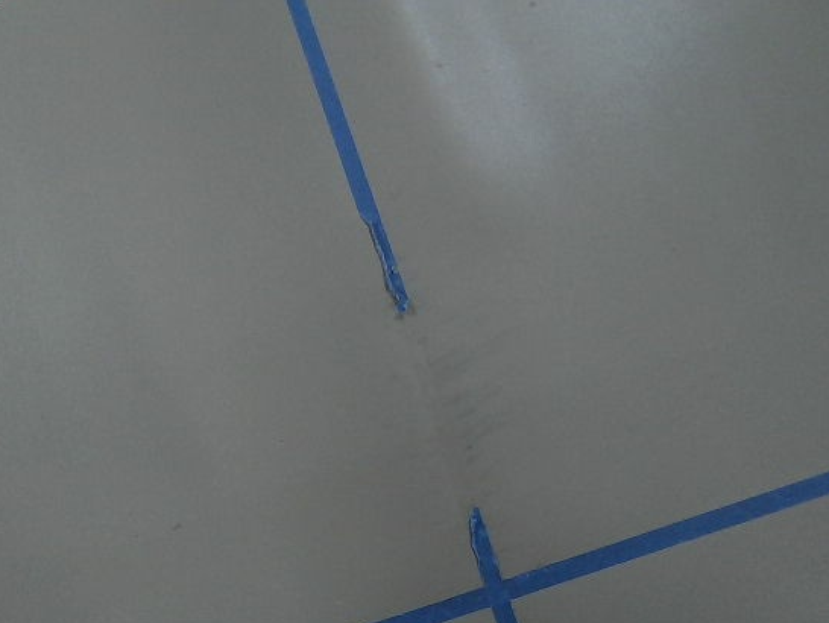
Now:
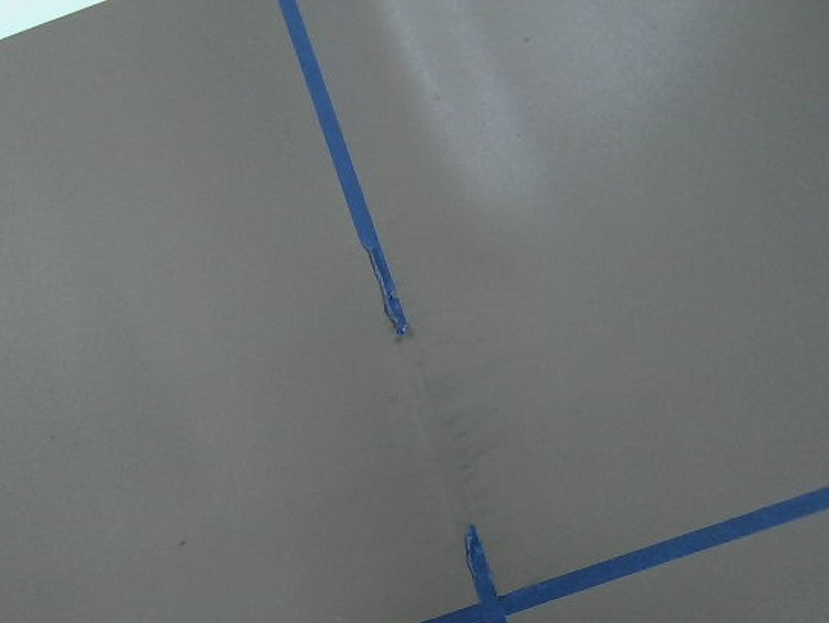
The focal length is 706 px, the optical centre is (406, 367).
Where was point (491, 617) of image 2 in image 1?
[495, 601]
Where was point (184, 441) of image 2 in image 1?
[179, 421]
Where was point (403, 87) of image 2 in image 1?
[404, 54]
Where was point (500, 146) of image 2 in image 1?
[505, 115]
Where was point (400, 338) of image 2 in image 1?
[401, 314]
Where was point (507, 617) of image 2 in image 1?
[512, 601]
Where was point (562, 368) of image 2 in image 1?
[569, 345]
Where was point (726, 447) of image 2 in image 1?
[738, 426]
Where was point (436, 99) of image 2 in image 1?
[438, 66]
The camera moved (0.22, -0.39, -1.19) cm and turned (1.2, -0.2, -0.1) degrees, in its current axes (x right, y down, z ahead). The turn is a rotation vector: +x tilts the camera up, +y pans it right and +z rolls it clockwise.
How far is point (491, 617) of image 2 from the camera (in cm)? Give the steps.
In image 1: (495, 601)
Lens distortion: small
With the camera's turn undone = (495, 601) rotated by (-1.2, 0.2, 0.1) degrees = (498, 618)
Shift in x = 498 - 491 = 7 px, too small to triangulate
Estimated depth ≈ 35.2 cm
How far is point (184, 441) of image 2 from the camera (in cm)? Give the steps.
In image 1: (179, 421)
Lens distortion: small
With the camera's turn undone = (179, 421) rotated by (-1.2, 0.2, 0.1) degrees = (181, 435)
Shift in y = 435 - 441 = -6 px, too small to triangulate
Estimated depth ≈ 37.8 cm
